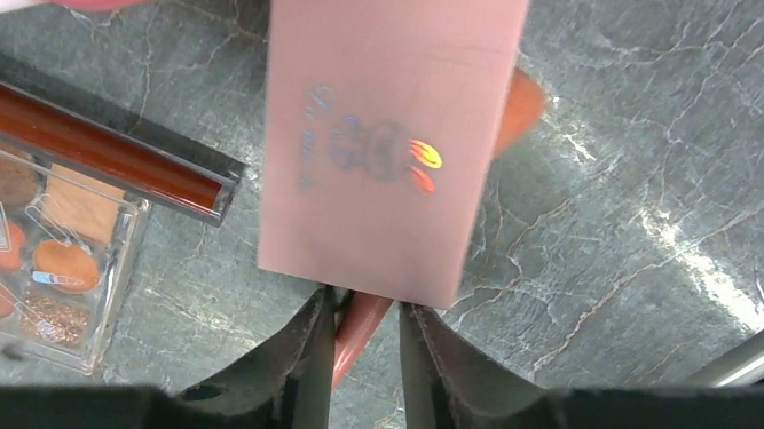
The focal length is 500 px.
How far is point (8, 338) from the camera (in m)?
0.158
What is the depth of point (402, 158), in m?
0.114
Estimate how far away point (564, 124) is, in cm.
12.6
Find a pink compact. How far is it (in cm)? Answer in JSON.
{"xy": [393, 41], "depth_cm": 10.4}
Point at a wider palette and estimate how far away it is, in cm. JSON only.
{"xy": [15, 232], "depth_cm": 13.5}
